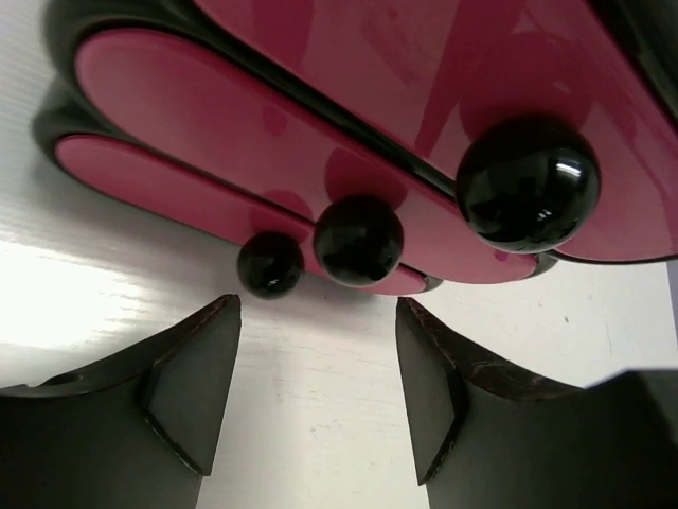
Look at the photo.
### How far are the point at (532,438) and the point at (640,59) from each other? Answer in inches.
2.9

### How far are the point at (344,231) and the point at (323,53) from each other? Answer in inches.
2.2

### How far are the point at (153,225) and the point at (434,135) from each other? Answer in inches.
5.5

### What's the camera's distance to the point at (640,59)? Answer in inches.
3.1

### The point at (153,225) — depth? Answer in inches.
7.5

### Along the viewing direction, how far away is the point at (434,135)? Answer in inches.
4.1

